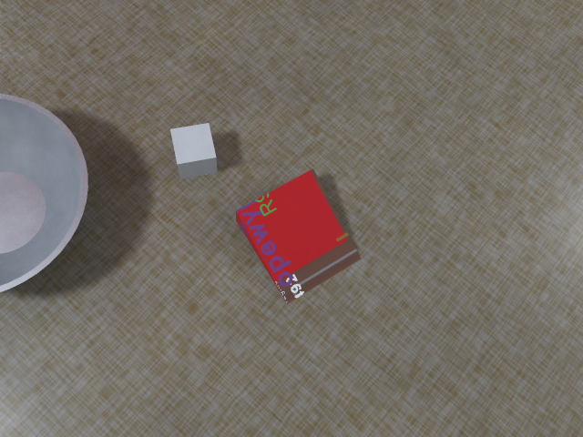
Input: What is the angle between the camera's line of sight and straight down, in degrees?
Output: 19
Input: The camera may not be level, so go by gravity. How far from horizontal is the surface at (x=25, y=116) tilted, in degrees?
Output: 59
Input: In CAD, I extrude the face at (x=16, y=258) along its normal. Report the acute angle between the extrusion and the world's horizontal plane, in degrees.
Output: 46
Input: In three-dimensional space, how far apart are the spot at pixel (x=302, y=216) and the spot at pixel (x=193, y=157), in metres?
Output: 0.09
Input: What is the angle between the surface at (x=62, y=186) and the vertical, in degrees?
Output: 43
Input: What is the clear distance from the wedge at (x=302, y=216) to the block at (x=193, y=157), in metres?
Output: 0.04
